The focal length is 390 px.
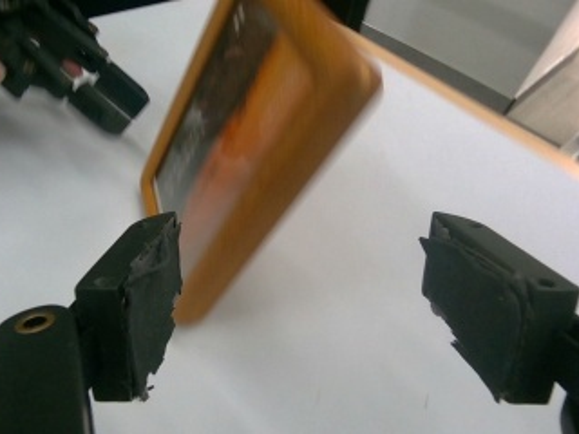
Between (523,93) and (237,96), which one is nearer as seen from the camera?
(237,96)

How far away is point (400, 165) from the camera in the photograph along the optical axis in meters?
0.35

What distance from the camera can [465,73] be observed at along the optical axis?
1.70 m

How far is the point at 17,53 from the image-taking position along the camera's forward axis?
0.766 feet

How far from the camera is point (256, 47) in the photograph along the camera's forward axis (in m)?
0.18

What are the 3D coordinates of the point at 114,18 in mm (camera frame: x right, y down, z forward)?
(-200, -227, 437)

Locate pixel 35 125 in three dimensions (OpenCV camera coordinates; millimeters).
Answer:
(-212, -76, 316)

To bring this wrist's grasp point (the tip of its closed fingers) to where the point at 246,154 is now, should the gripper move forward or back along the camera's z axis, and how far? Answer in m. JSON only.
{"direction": "forward", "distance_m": 0.065}

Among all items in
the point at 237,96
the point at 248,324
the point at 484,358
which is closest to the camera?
the point at 484,358

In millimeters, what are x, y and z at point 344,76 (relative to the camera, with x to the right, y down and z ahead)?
(19, -49, 139)

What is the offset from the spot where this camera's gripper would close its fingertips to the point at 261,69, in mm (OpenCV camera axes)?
(-16, -73, 64)

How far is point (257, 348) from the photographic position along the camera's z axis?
0.23 meters

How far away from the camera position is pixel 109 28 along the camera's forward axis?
16.67 inches

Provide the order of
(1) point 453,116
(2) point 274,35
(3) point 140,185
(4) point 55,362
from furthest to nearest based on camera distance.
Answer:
(1) point 453,116 → (3) point 140,185 → (2) point 274,35 → (4) point 55,362

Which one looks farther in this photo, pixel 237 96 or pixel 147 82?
pixel 147 82

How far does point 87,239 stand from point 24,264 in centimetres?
4.0

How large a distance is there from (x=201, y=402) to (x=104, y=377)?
155 mm

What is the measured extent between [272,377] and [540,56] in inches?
68.21

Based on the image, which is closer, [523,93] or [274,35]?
[274,35]

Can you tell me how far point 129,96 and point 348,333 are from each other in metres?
0.24

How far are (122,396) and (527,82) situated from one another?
1.94m

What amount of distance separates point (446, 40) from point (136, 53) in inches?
63.57

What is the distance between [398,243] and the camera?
295 millimetres

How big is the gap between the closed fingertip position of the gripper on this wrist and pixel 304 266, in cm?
16.0

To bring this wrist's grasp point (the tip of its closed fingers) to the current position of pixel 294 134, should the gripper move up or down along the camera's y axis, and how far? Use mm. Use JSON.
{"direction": "up", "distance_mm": 39}

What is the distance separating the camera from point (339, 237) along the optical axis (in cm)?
29.0

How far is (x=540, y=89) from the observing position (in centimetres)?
184.4
